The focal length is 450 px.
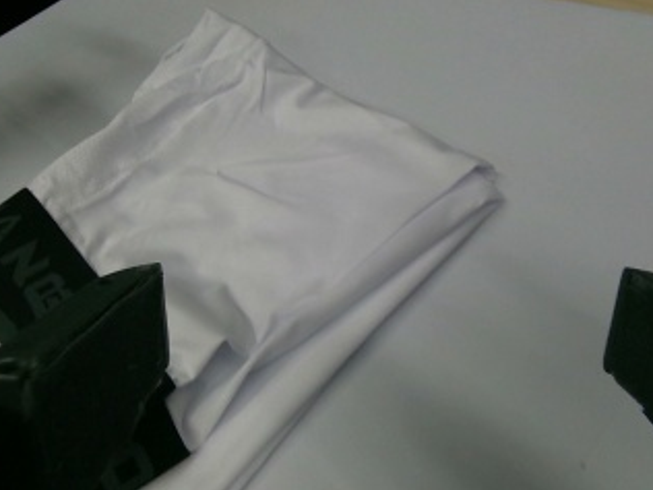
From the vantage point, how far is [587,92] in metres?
0.226

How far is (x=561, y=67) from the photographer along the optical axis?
0.794 ft

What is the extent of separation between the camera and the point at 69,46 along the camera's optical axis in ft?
1.354

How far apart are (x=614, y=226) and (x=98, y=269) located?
24.0 centimetres

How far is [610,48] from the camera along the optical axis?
242mm

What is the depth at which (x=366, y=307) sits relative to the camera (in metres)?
0.185

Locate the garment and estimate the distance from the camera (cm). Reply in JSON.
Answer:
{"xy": [277, 213], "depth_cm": 22.5}

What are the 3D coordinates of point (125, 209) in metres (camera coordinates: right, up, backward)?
(-0.112, 0.020, -0.253)

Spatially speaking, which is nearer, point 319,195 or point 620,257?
point 620,257

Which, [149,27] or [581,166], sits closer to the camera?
[581,166]

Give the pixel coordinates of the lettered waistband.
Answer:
[29,253]

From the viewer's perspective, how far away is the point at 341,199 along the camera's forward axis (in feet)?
0.726

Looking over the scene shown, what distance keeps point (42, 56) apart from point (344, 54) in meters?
0.297

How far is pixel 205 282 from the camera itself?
213 mm

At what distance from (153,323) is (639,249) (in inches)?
6.99

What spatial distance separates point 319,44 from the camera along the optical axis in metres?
0.313

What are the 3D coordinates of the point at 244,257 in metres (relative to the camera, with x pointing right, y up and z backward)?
(-0.039, -0.006, -0.216)

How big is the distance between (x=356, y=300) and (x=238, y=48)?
22.8 centimetres

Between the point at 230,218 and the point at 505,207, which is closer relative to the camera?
the point at 505,207
